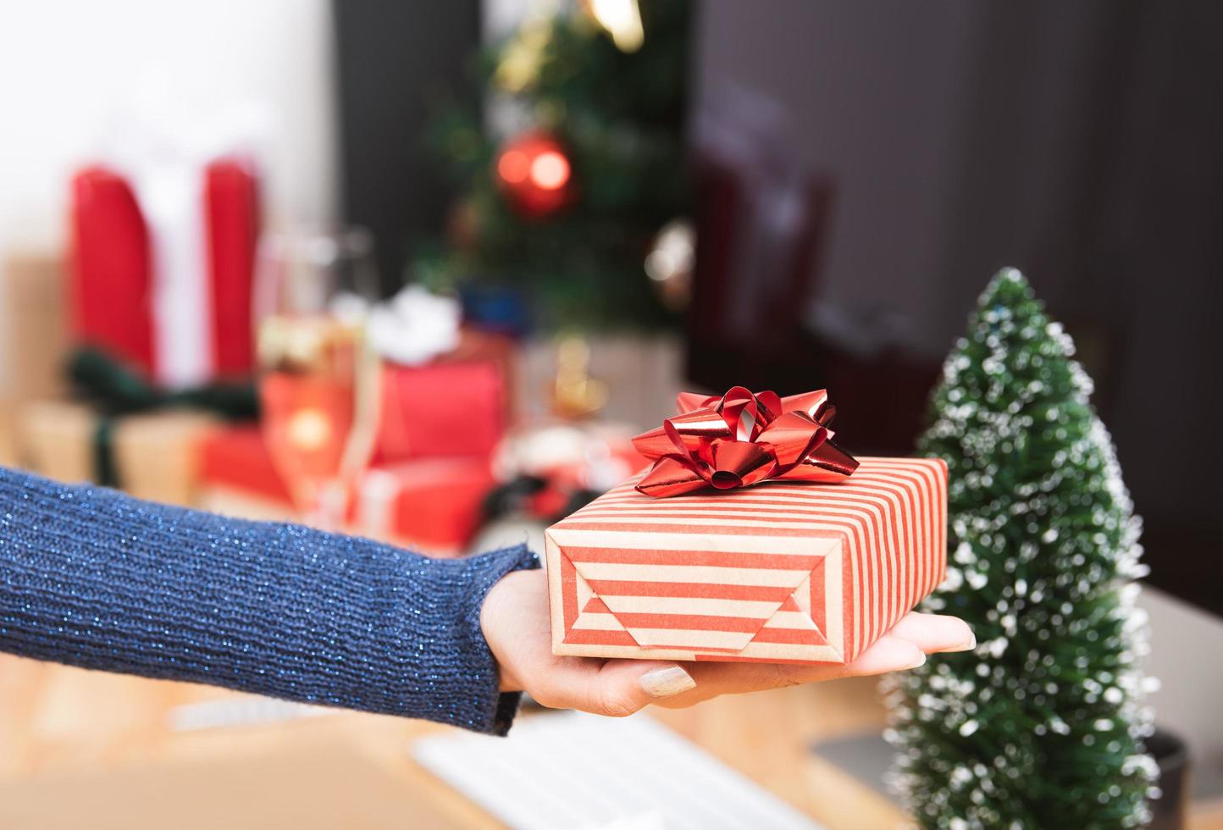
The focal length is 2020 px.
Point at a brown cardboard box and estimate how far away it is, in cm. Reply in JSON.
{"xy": [135, 447], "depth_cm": 155.6}
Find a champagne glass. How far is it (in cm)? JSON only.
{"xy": [316, 364], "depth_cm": 127.9}
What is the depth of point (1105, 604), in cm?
92.8
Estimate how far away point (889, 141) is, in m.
1.218
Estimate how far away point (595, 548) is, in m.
0.773
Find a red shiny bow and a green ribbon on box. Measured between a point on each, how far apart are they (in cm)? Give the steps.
Red shiny bow: at (743, 443), depth ≈ 79.7 cm
Green ribbon on box: at (142, 397), depth ≈ 162.4 cm
Offset in the image plane ≈ 43.0 cm
Depth offset = 162.4 − 79.7 = 82.7 cm
Straight-line distance = √(offset in the image plane² + depth offset²) = √(43.0² + 82.7²) = 93.2 cm
